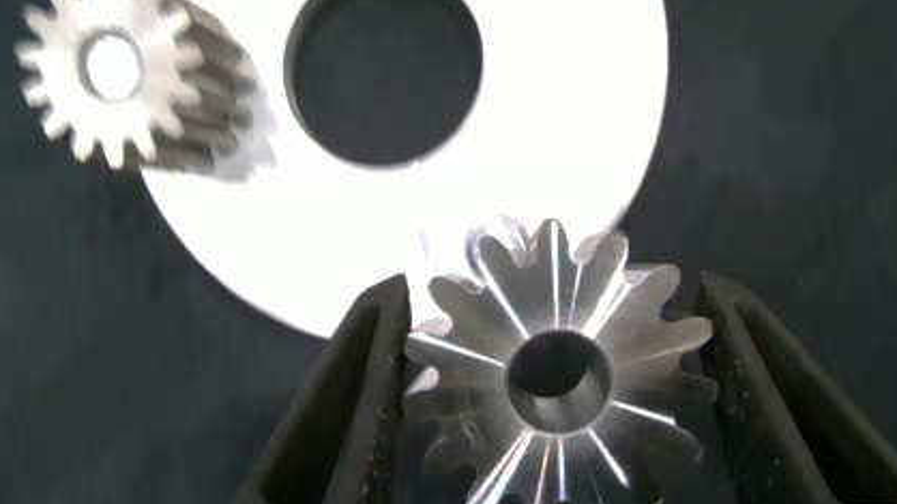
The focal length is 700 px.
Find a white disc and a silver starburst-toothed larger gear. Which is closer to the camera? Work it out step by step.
White disc: pixel (301, 230), depth ~ 18.0 cm
Silver starburst-toothed larger gear: pixel (554, 399), depth ~ 11.2 cm
Compare the depths: 11.2 < 18.0
Closer to the camera: silver starburst-toothed larger gear
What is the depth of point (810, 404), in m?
0.093
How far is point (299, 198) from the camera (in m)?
0.179
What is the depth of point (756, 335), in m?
0.103
